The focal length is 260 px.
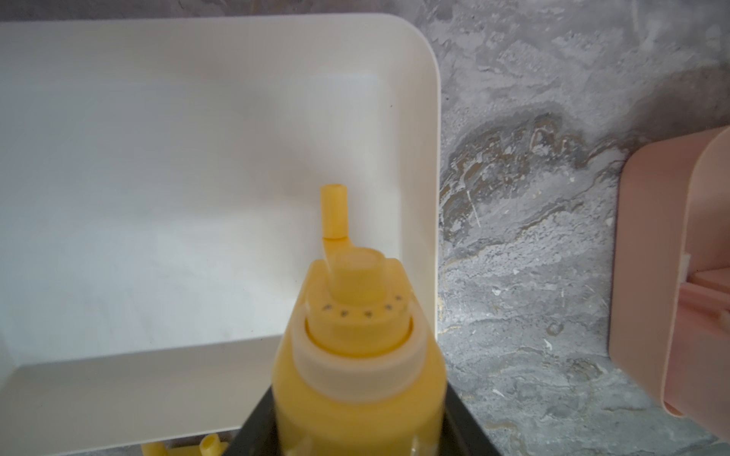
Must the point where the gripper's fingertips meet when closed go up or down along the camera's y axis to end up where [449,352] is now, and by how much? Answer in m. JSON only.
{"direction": "down", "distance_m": 0.035}

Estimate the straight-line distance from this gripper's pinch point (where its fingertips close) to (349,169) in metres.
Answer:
0.105

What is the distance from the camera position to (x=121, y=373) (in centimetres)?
16.6

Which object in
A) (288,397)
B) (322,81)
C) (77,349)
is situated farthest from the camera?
(77,349)

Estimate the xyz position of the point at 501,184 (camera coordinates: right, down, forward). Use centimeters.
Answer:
(9.5, -3.1, 17.0)

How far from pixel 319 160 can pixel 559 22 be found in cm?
16.1

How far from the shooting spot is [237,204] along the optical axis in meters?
0.151

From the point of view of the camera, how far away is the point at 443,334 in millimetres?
192

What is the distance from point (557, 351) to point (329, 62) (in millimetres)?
259

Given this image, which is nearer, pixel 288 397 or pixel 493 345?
pixel 288 397

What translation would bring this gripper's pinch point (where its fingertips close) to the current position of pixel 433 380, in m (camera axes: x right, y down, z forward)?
(0.019, -0.015, -0.030)

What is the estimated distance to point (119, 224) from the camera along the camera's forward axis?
5.79 inches

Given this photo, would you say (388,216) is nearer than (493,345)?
Yes

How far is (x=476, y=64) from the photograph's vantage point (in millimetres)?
151

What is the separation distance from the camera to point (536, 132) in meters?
0.164

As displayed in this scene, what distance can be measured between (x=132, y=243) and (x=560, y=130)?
0.897 feet

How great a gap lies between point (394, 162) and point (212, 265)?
0.415 ft

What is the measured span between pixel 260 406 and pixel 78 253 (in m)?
0.156

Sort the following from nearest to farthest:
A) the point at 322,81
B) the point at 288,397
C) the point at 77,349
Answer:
the point at 288,397
the point at 322,81
the point at 77,349

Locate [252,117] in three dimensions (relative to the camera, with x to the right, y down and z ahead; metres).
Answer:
(-0.059, -0.060, 0.142)

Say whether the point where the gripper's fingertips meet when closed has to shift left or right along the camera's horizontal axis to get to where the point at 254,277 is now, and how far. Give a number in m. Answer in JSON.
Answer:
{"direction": "left", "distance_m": 0.066}

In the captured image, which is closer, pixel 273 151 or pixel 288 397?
pixel 288 397

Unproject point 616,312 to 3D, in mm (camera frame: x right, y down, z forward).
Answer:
(201, 57, 198)

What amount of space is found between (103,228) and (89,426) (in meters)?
0.106

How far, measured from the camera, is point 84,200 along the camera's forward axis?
0.142 metres

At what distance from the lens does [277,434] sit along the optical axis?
72mm

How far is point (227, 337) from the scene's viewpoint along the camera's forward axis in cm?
17.2
